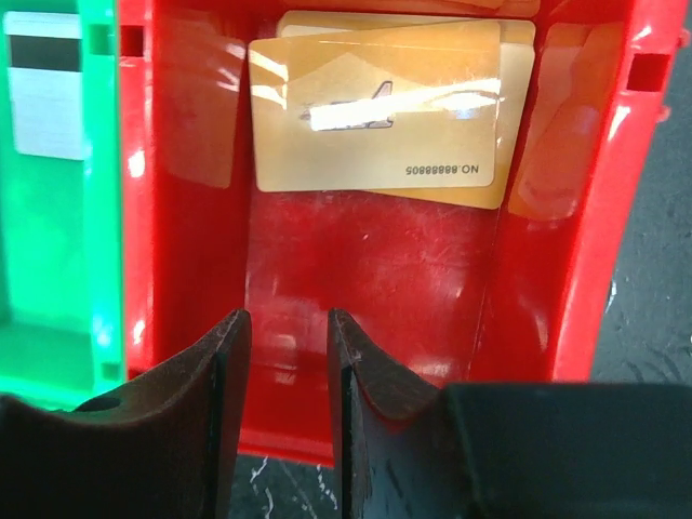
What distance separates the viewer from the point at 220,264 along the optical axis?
166 mm

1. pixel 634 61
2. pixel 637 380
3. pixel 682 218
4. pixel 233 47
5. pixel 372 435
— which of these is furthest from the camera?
pixel 637 380

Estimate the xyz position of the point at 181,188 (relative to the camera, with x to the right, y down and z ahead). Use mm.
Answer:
(-47, -20, 130)

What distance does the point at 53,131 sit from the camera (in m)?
0.192

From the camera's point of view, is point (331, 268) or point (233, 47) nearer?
point (233, 47)

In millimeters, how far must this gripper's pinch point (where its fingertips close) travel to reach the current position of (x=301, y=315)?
52

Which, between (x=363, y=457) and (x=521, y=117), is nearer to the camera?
(x=363, y=457)

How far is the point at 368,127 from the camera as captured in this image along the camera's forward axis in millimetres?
167

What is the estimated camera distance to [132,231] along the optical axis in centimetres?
11.8

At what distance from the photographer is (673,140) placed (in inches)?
6.73

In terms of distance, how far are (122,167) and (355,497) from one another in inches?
3.67

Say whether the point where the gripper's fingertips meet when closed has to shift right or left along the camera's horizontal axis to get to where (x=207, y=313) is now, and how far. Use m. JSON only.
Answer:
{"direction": "left", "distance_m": 0.029}

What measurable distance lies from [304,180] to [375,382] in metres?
0.105

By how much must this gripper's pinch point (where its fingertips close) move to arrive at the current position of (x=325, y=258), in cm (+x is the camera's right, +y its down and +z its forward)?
(1.1, -1.9, 4.5)

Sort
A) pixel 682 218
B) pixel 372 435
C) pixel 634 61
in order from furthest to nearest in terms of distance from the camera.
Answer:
pixel 682 218 → pixel 634 61 → pixel 372 435

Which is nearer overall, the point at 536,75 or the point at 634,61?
the point at 634,61

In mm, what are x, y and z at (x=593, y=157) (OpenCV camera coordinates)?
(54, -22, 107)

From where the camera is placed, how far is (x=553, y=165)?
0.433 feet

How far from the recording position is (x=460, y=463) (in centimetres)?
3.7

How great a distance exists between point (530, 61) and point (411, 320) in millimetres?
103

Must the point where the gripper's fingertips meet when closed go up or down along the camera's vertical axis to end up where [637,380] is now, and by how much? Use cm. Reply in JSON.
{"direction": "down", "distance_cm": 3.0}

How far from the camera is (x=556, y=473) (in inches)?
1.21

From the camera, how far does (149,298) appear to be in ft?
0.403

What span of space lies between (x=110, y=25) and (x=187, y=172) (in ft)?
0.133

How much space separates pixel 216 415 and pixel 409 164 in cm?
11.0

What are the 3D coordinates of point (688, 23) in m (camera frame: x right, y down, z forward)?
(0.111, -0.077, 0.162)

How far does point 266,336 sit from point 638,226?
0.151 metres
